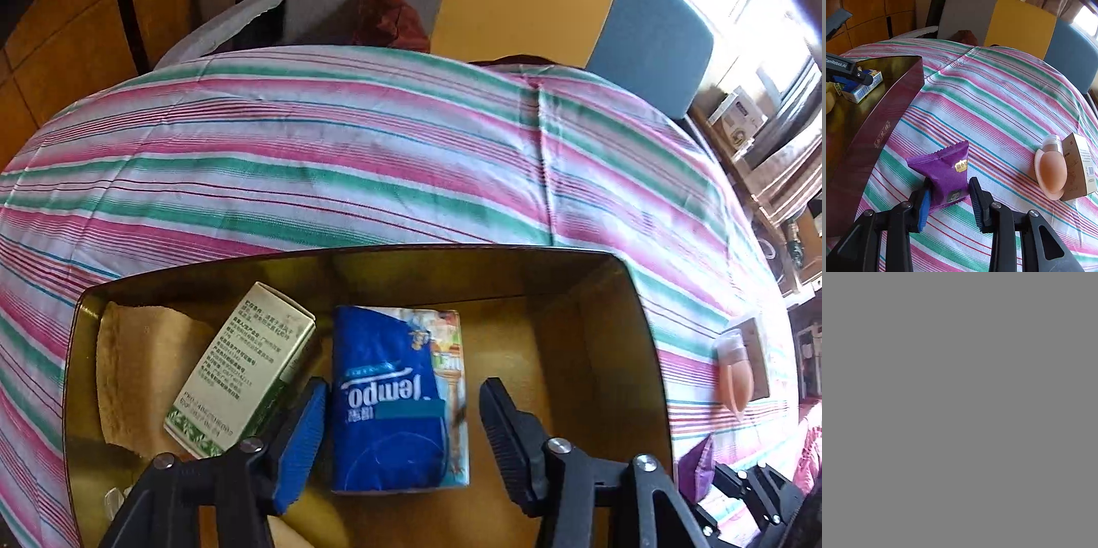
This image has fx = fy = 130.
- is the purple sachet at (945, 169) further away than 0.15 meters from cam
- No
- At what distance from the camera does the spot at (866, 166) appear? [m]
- 0.104 meters
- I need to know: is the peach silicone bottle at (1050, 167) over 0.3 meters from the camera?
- No
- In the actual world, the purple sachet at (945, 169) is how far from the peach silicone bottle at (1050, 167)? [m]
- 0.126 meters
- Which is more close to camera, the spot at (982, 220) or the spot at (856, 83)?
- The spot at (982, 220)
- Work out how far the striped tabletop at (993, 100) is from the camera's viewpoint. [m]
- 0.213 meters
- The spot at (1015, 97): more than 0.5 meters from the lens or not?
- No
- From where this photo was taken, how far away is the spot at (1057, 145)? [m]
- 0.146 meters
